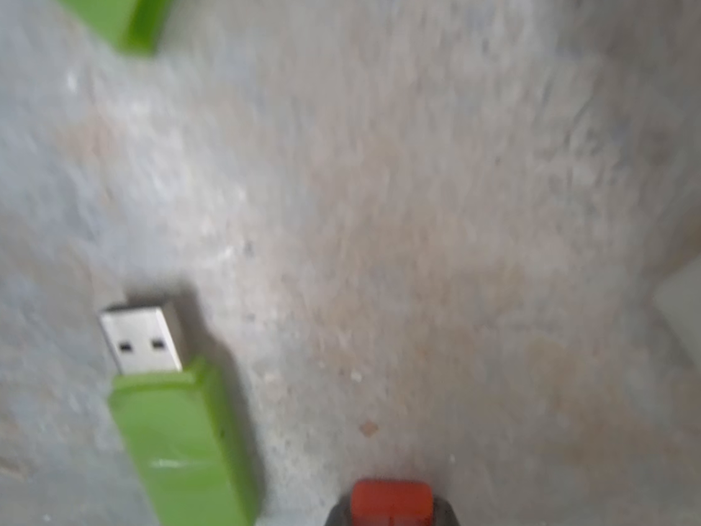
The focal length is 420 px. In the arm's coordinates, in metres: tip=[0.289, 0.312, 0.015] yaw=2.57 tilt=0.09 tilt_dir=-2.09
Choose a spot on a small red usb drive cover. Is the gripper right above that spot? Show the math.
Small red usb drive cover: pixel (390, 524)
Where the gripper would land: (390, 520)
Offset right in the image ≈ 0.000 m
Offset up in the image ≈ 0.009 m
Image right, in the arm's axes = (cos(yaw), sin(yaw)) = (cos(2.57), sin(2.57)) = (-0.841, 0.541)
Image up, in the arm's axes = (-sin(yaw), cos(yaw)) = (-0.541, -0.841)
Move = offset right × image right + offset up × image up = 0.000 × (-0.841, 0.541) + 0.009 × (-0.541, -0.841) = (-0.005, -0.008) m
Target = tip + move = (0.289, 0.312) + (-0.005, -0.008) = (0.284, 0.304) m
Distance to move = √((-0.005)² + (-0.008)²) = 0.009 m
Lined up (within 0.02 m)? 0.009 < 0.02, so yes
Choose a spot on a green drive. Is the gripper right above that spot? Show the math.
Green drive: pixel (176, 436)
Where the gripper would land: (390, 520)
Offset right in the image ≈ -0.039 m
Offset up in the image ≈ 0.028 m
Image right, in the arm's axes = (cos(yaw), sin(yaw)) = (cos(2.57), sin(2.57)) = (-0.841, 0.541)
Image up, in the arm's axes = (-sin(yaw), cos(yaw)) = (-0.541, -0.841)
Move = offset right × image right + offset up × image up = -0.039 × (-0.841, 0.541) + 0.028 × (-0.541, -0.841) = (0.018, -0.045) m
Target = tip + move = (0.289, 0.312) + (0.018, -0.045) = (0.307, 0.267) m
Distance to move = √(0.018² + (-0.045)²) = 0.048 m
Lined up (within 0.02 m)? 0.048 ≥ 0.02, so no
